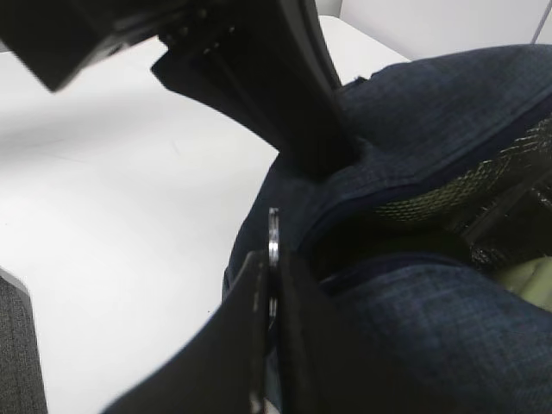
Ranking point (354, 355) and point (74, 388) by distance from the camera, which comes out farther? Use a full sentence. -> Given point (354, 355) and point (74, 388), the farther one from the lens is point (74, 388).
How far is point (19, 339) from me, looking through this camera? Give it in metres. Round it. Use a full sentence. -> From the viewpoint of this photo, point (19, 339) is 1.06 meters away.
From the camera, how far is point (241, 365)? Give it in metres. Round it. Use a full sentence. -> The distance from the camera to point (241, 365) is 0.07 meters.
